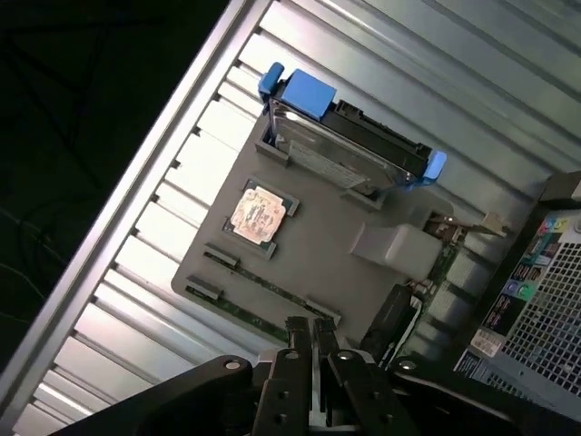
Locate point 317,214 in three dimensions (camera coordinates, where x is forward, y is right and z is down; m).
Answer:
(0.352, 0.027, -0.008)

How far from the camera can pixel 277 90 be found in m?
0.207

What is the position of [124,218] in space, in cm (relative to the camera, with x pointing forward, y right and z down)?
(35.7, -16.5, -0.4)

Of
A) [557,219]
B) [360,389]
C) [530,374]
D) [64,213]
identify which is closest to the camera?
[360,389]

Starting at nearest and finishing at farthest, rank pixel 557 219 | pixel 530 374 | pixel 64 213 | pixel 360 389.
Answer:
pixel 360 389, pixel 530 374, pixel 557 219, pixel 64 213

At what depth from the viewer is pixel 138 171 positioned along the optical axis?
1.165 feet

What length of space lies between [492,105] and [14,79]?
4.468 ft

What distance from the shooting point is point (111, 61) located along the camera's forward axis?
1.118 meters

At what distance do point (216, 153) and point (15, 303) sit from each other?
1.176m

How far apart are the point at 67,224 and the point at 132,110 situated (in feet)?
1.374

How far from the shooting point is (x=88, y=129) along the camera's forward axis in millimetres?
1115

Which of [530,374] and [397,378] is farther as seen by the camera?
[530,374]

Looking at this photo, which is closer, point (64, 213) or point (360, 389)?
point (360, 389)

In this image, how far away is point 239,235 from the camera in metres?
0.342

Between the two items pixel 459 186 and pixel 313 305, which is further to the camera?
pixel 459 186

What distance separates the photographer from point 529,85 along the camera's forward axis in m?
0.365

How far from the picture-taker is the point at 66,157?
1.118m

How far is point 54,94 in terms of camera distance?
3.664 ft

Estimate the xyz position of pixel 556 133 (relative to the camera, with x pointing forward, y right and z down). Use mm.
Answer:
(366, 276, -93)

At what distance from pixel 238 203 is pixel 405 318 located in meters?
0.184

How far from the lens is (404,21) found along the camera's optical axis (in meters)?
0.363

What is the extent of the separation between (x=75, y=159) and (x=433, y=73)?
111.6 cm

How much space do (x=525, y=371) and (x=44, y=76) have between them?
1.401 metres
